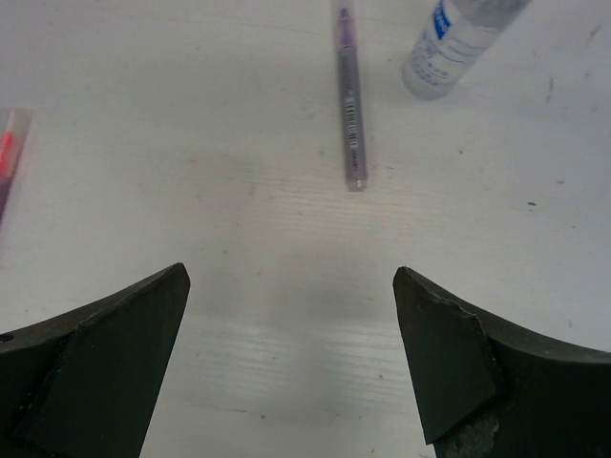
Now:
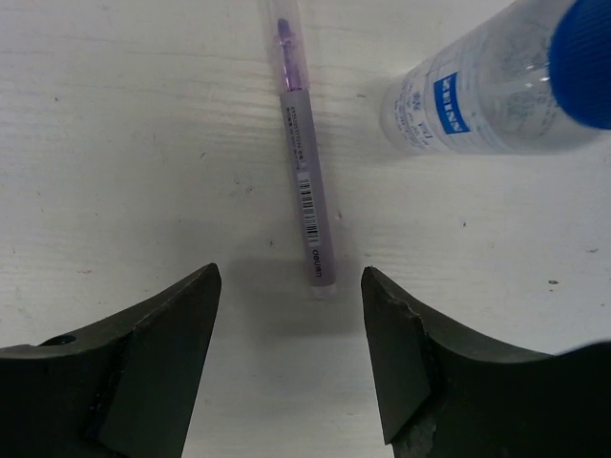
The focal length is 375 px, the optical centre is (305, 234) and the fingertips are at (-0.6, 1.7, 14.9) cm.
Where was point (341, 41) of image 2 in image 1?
[378, 25]
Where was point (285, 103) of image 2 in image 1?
[341, 54]
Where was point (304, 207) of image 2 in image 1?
[348, 121]
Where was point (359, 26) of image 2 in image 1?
[390, 17]
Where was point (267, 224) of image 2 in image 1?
[321, 138]
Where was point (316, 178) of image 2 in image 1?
[358, 104]
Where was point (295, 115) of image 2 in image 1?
[347, 61]
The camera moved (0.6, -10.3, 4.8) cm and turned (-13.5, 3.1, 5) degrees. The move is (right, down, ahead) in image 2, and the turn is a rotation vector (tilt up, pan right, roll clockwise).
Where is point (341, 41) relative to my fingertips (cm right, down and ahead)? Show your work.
Match in image 1: (378, 25)
Lens distortion: small
With the camera's turn undone = (378, 25) rotated by (13.5, -3.1, -5) degrees = (343, -115)
Disparity in y = -115 - 41 = -156 px
Pixels from centre = -115 - 234 = -349 px
Depth = (focal length * move down - pixels from centre * move ahead) / disparity = (375 * (-10.3) - (-349) * 4.8) / (-156) = (-3862.5 - (-1675.2)) / (-156) = -2187.3 / (-156) = 14.0 cm
Right of the camera = (x - centre x) * depth / focal length = (341 - 305) * 14.0 / 375 = 1.3 cm
Down from the camera = (y - centre y) * depth / focal length = (41 - 234) * 14.0 / 375 = -7.2 cm
Offset = (right, down, depth) - fingertips = (1.3, -7.2, 14.0) - (-0.6, 1.7, 14.9) = (1.9, -8.9, -0.9) cm
If I closed now, would that point be between the fingertips? no
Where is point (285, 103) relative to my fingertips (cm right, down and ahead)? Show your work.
Match in image 1: (341, 54)
Lens distortion: small
With the camera's turn undone = (341, 54) rotated by (13.5, -3.1, -5) degrees = (302, -72)
Disparity in y = -72 - 103 = -175 px
Pixels from centre = -72 - 234 = -306 px
Depth = (focal length * move down - pixels from centre * move ahead) / disparity = (375 * (-10.3) - (-306) * 4.8) / (-175) = (-3862.5 - (-1468.8)) / (-175) = -2393.7 / (-175) = 13.7 cm
Right of the camera = (x - centre x) * depth / focal length = (285 - 305) * 13.7 / 375 = -0.7 cm
Down from the camera = (y - centre y) * depth / focal length = (103 - 234) * 13.7 / 375 = -4.8 cm
Offset = (right, down, depth) - fingertips = (-0.7, -4.8, 13.7) - (-0.6, 1.7, 14.9) = (-0.1, -6.5, -1.2) cm
If I closed now, would that point be between the fingertips? no
